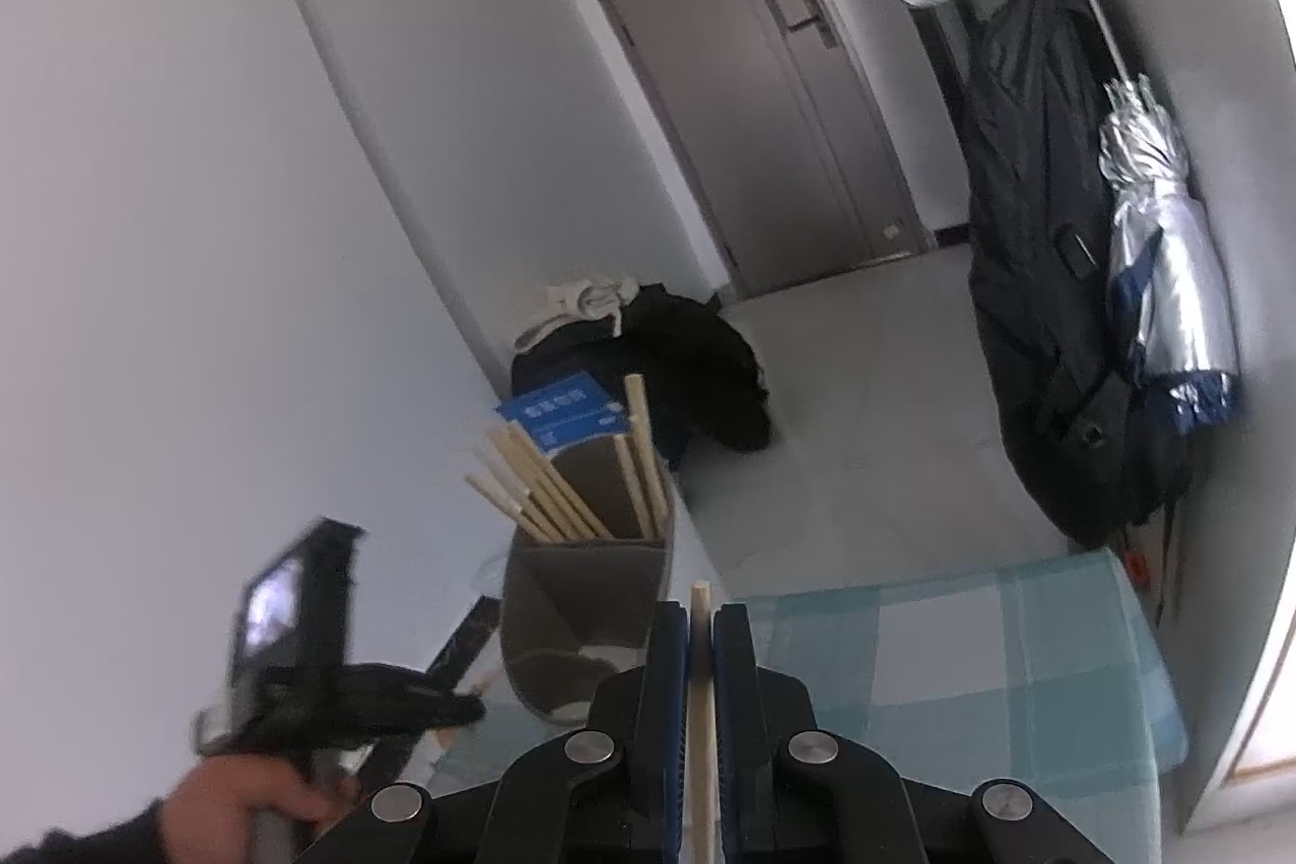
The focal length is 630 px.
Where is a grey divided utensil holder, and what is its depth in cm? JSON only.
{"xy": [569, 596], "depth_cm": 31.2}
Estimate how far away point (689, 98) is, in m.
2.223
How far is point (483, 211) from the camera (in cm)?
150.9
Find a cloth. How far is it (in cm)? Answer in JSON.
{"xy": [1031, 674], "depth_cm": 27.7}
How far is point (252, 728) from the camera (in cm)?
19.4
